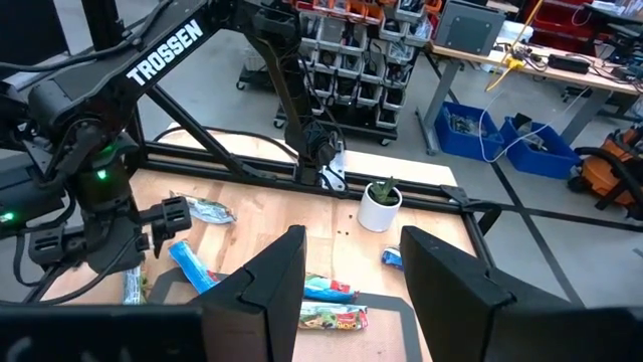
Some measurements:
Can you tell how far the surface at column 51, row 300 is from the camera, in m? Leave out the unit.
0.44
Nearer to camera: the surface at column 539, row 34, or the surface at column 25, row 52?
surface at column 25, row 52
Out of the surface at column 513, row 106 and the surface at column 615, row 279, which is closer in?
surface at column 615, row 279
How far apart, point to point, are the surface at column 615, row 279 and the surface at column 51, row 300, in m? Leave out the unit.
2.56
Need depth of the surface at column 401, row 62 from the camera. (in m) Leave out the unit.
2.09
How far is the surface at column 559, row 189 from me, looking through this camera, in m? Leave out the unit.
2.49
